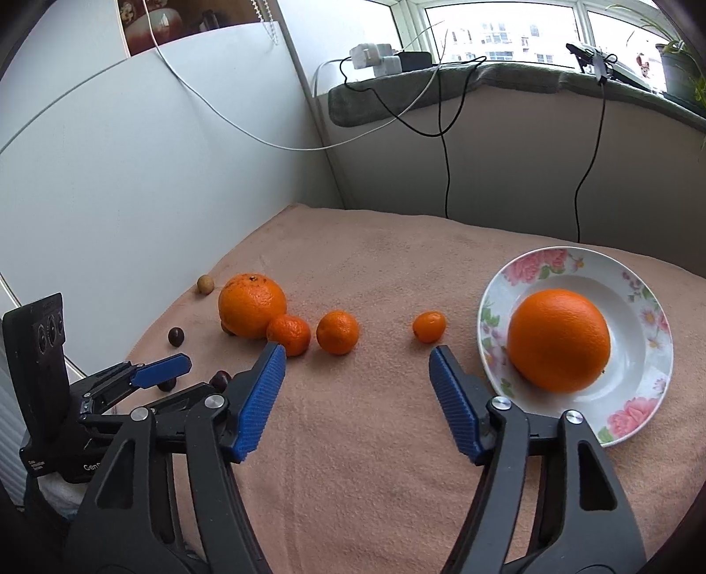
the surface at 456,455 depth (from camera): 6 inches
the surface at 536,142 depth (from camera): 12 inches
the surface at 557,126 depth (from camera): 10 inches
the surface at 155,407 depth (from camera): 5 inches
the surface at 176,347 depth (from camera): 12 inches
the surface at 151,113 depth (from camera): 10 inches
